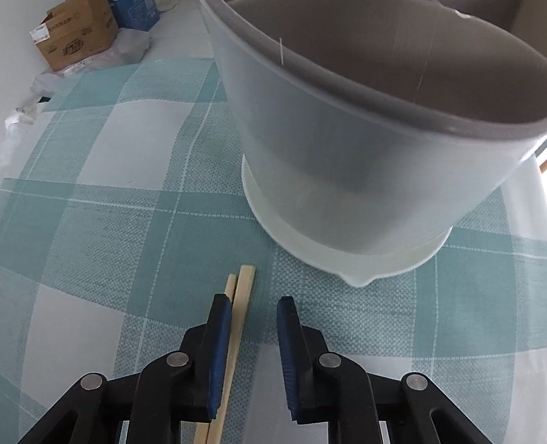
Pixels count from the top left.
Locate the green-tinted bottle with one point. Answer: not found
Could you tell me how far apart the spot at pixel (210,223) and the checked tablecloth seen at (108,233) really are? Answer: 0.062 metres
